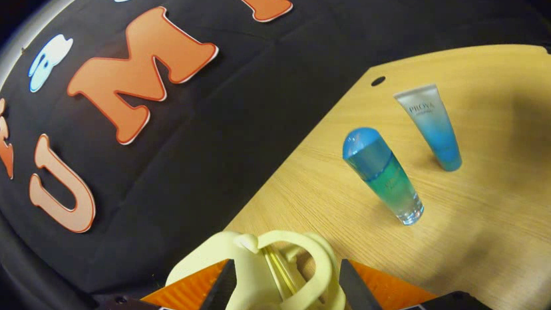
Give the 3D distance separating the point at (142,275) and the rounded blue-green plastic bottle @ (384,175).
Roughly 0.915 meters.
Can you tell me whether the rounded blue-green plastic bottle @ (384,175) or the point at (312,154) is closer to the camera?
The rounded blue-green plastic bottle @ (384,175).
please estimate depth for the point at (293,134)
Roughly 0.694 meters.
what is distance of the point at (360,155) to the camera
Roughly 0.156 meters.
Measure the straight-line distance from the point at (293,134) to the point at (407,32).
Roughly 0.565 meters.
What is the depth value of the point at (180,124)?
Roughly 0.565 meters.
